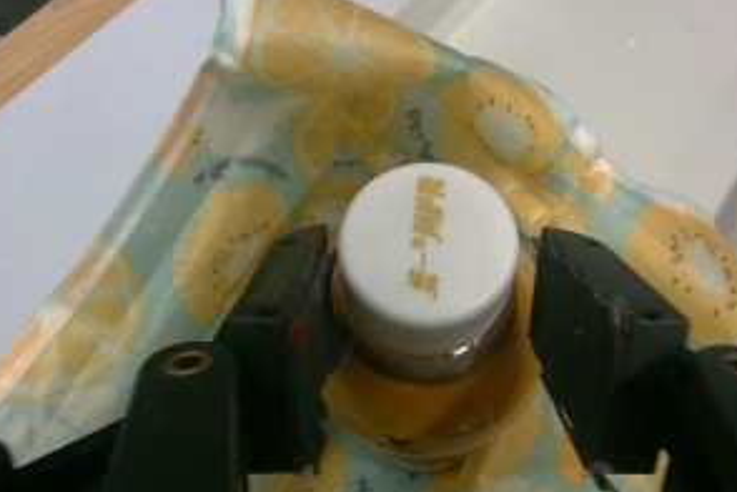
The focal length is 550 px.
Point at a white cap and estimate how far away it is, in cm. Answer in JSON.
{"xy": [429, 247], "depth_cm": 9.0}
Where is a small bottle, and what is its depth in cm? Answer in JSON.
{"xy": [432, 385], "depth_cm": 10.7}
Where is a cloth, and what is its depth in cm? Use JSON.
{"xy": [329, 96], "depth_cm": 15.5}
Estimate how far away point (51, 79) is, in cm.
31.8
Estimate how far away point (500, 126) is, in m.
0.159
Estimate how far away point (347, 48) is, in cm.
14.0
